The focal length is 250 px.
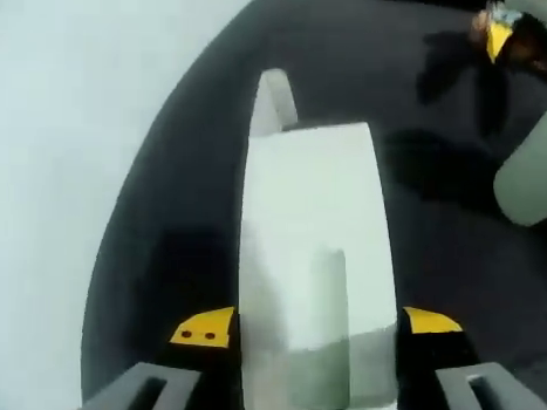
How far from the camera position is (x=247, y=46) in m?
0.309

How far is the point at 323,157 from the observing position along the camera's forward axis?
128 mm

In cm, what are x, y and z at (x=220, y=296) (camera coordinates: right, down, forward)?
(-4.3, 7.1, 18.3)

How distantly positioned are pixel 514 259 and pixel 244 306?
0.203 meters

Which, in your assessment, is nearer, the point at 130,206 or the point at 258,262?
the point at 258,262

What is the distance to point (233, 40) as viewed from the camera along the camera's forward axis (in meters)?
0.329

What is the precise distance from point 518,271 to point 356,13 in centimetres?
40.4

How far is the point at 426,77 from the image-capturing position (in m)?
0.211

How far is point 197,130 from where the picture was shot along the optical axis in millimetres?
260

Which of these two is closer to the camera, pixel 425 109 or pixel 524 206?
pixel 524 206

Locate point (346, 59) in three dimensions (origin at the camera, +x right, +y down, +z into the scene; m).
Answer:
(0.080, -0.172, 0.249)

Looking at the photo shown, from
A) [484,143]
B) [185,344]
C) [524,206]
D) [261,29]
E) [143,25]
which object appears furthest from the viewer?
[261,29]

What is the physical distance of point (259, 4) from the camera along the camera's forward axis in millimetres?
380

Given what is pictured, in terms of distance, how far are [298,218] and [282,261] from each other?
0.073 ft

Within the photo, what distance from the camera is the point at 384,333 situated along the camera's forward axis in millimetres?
86

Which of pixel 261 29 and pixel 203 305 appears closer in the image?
pixel 203 305

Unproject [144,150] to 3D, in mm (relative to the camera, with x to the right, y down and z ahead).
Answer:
(-164, -66, 279)

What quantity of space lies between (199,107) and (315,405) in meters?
0.301

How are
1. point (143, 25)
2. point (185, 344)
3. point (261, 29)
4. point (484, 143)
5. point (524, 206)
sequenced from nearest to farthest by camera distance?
point (185, 344) → point (524, 206) → point (484, 143) → point (143, 25) → point (261, 29)

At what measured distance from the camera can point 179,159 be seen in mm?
250

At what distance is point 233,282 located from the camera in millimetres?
185

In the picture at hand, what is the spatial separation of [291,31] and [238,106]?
0.164 meters

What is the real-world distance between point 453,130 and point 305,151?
0.529 feet
